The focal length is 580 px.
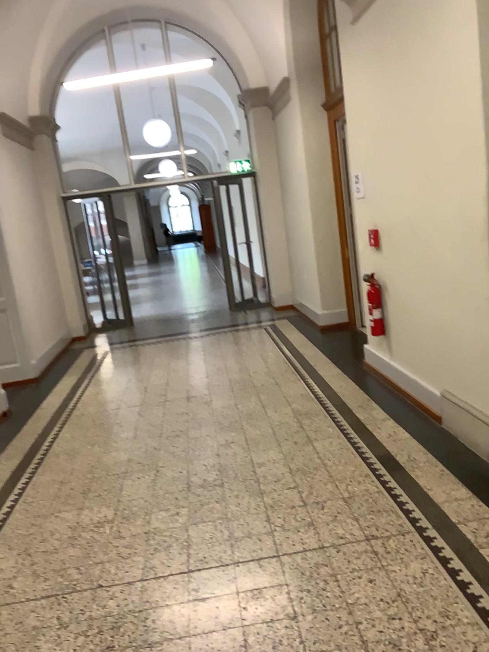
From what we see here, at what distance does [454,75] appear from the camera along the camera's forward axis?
9.67 ft

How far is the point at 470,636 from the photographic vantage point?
1995 millimetres

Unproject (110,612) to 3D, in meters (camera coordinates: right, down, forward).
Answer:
(-0.54, 1.15, 2.37)

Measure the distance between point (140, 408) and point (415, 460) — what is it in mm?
2456

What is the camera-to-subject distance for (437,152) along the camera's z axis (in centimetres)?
327

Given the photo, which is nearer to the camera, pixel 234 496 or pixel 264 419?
pixel 234 496

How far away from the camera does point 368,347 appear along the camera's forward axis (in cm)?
497

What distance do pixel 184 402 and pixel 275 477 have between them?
5.71 ft

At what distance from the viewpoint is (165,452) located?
12.9ft

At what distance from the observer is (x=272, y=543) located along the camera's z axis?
2.69m

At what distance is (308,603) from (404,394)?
2.37 meters

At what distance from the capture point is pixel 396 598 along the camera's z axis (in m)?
2.22

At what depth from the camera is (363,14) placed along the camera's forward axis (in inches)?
163

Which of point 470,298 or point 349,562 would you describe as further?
point 470,298

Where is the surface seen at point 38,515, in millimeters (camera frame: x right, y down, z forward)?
(-1148, 1058, 3267)

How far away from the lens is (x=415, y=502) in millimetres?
2855

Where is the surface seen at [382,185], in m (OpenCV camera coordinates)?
(1.01, -1.03, 4.26)

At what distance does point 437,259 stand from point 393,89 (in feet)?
3.88

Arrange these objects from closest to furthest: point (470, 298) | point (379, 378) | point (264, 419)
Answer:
point (470, 298) < point (264, 419) < point (379, 378)

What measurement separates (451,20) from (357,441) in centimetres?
242

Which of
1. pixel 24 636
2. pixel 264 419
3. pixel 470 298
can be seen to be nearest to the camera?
pixel 24 636

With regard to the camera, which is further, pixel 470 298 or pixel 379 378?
pixel 379 378

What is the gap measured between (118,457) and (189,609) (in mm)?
1767
